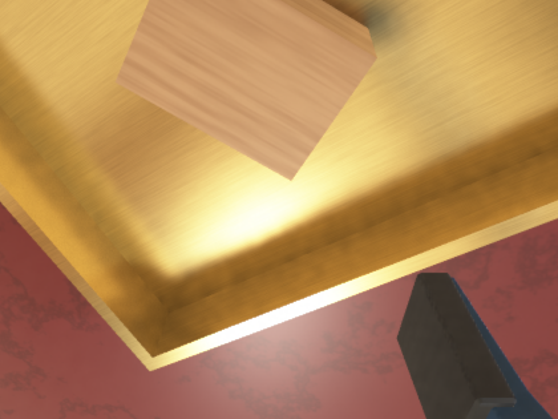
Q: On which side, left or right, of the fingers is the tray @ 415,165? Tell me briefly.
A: Right, I think.
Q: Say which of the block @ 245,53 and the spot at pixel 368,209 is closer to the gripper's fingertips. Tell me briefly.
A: Pretty sure it's the block @ 245,53.
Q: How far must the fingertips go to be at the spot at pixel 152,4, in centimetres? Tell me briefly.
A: I'd put it at 10.3 cm.
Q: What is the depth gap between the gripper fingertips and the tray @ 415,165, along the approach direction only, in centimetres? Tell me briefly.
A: 11.9 cm ahead.
